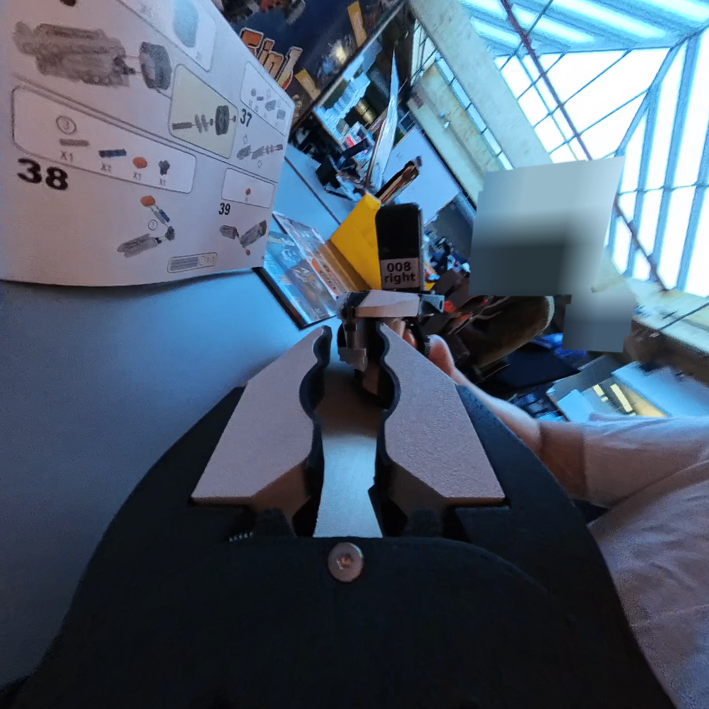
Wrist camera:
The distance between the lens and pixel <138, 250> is 14.5 cm.
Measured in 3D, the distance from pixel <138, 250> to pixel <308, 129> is 515.0 cm.
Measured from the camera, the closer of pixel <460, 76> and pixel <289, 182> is pixel <289, 182>.
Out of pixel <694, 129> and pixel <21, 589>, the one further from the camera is pixel <694, 129>.
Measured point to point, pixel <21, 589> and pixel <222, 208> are 19.2 cm apart.
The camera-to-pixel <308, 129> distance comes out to 420.2 cm.
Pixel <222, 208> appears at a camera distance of 19.1 cm.
